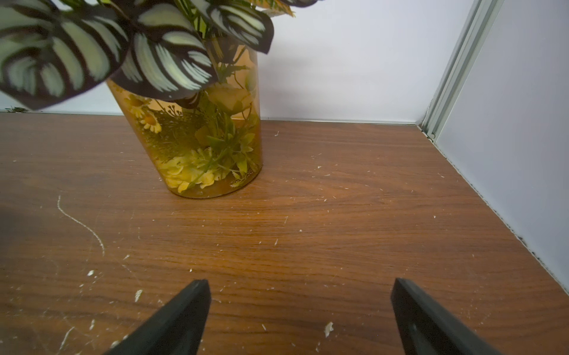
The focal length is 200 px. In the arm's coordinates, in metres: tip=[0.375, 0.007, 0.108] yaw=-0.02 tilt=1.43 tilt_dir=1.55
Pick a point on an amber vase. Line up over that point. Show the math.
Amber vase: at (198, 135)
Going straight down, the gripper lands: below the picture
Offset right in the picture ≈ -0.107 m
Offset up in the picture ≈ 0.155 m
Picture right, in the arm's axes = (cos(yaw), sin(yaw)) = (cos(-0.02), sin(-0.02)) = (1.000, -0.020)
Picture up, in the arm's axes = (-sin(yaw), cos(yaw)) = (0.020, 1.000)
Move = offset right × picture right + offset up × picture up = -0.107 × (1.000, -0.020) + 0.155 × (0.020, 1.000) = (-0.104, 0.157) m
Target = tip + move = (0.375, 0.007) + (-0.104, 0.157) = (0.271, 0.164) m
Distance to move = √((-0.104)² + 0.157²) = 0.188 m
Lined up to begin with (within 0.02 m)? 0.188 ≥ 0.02, so no
